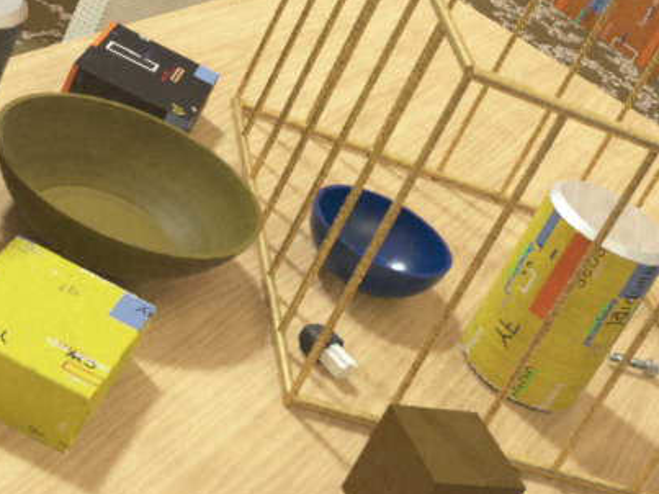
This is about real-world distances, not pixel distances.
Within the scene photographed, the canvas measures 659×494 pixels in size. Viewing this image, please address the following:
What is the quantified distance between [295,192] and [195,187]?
11.6cm

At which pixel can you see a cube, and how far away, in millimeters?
(432, 488), 650 millimeters

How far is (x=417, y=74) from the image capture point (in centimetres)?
71.1

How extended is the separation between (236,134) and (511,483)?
0.36 m

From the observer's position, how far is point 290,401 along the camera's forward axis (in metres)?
0.74

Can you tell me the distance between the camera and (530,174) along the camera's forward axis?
2.255ft

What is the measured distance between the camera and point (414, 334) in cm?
85.4

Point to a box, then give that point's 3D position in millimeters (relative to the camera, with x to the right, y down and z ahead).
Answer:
[33,342], at (-119, 39, 642)

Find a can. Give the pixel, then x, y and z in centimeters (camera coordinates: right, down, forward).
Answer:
[584, 311], at (13.3, 3.4, 80.5)

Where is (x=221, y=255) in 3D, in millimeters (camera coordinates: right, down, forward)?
(-51, 4, 745)

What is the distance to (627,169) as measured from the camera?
48.79 inches

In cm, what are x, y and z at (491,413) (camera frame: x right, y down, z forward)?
(7.9, 8.1, 75.9)

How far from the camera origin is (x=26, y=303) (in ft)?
2.17

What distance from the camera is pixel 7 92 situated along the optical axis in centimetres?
87.8

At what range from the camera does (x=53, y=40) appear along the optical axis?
2457mm
